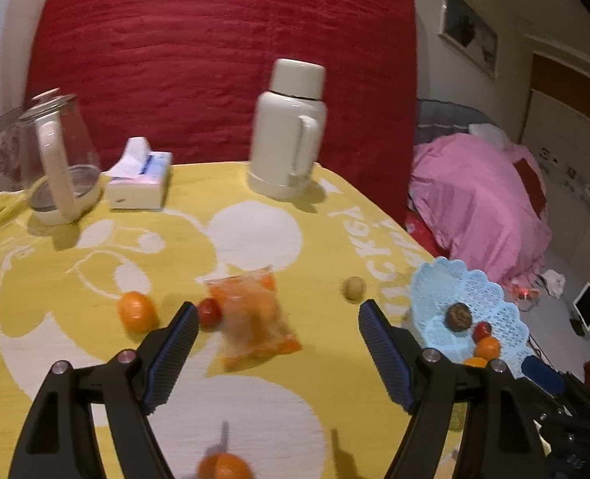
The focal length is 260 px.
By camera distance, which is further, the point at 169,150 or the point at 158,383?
the point at 169,150

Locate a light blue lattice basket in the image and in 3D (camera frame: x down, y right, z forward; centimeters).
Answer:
(485,290), at (7.6, 28.2, 29.5)

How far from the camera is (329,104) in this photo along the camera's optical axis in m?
0.924

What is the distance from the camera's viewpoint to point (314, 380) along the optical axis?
0.685ft

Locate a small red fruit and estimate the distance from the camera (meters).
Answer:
(210, 313), 0.223 meters

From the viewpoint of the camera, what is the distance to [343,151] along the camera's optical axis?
1024 millimetres

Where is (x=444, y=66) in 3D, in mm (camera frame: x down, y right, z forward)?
(-1349, 1208, 1409)

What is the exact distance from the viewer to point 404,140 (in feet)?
3.695

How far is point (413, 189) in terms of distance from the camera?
1.318 m

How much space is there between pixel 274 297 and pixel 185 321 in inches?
5.18

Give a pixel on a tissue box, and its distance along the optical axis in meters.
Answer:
(140, 180), 0.327 meters

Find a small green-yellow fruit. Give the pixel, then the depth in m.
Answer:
(354,288), 0.291 m

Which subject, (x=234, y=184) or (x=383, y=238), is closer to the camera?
(x=383, y=238)

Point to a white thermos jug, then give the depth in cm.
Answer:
(288,128), 37.8 cm

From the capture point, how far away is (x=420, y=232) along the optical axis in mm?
1259

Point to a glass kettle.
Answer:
[59, 157]

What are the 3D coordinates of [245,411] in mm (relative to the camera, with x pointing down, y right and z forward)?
(142, -39, 174)

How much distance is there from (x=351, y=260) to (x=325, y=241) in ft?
0.162

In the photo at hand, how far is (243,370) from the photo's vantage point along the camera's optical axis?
204 millimetres

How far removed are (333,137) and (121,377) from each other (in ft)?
3.472

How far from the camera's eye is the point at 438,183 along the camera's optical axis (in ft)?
3.870

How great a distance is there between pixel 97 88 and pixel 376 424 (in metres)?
1.073

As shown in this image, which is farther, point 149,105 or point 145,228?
point 149,105
